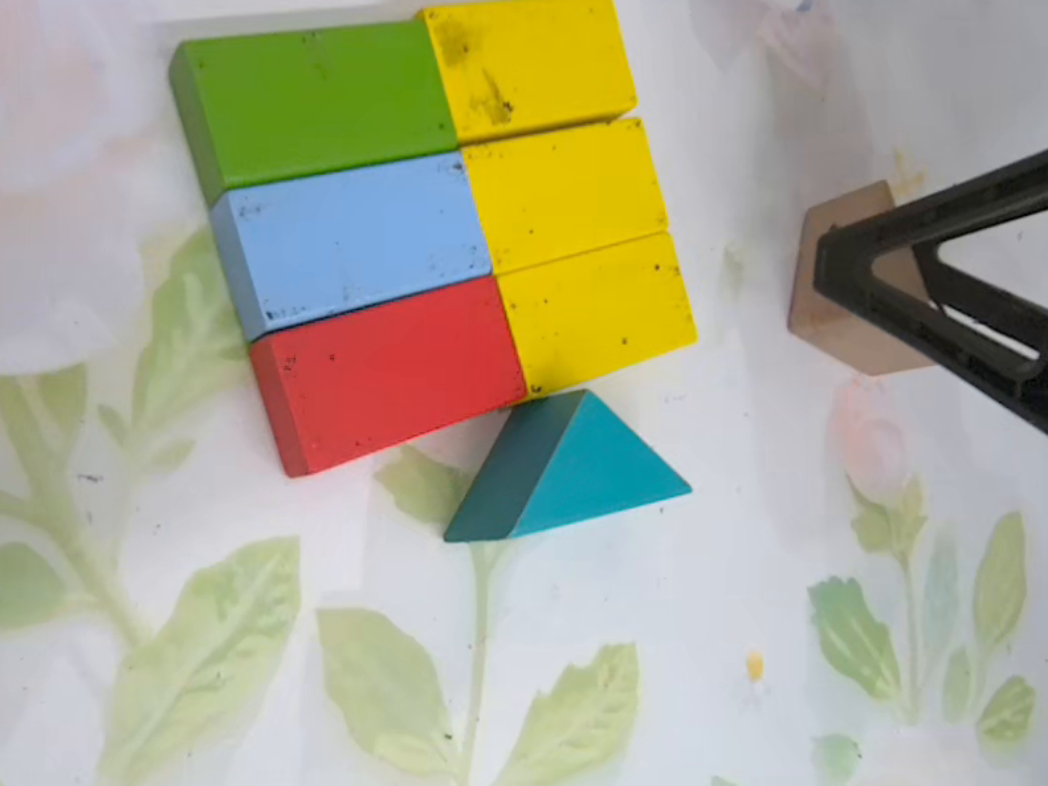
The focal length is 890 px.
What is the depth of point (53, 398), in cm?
18.3
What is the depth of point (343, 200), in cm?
20.1
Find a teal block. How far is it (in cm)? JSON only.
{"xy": [570, 467], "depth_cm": 20.8}
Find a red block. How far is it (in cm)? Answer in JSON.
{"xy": [403, 367], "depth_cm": 20.5}
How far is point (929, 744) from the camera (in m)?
0.308
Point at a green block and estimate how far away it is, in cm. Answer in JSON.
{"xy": [305, 102], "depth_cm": 19.9}
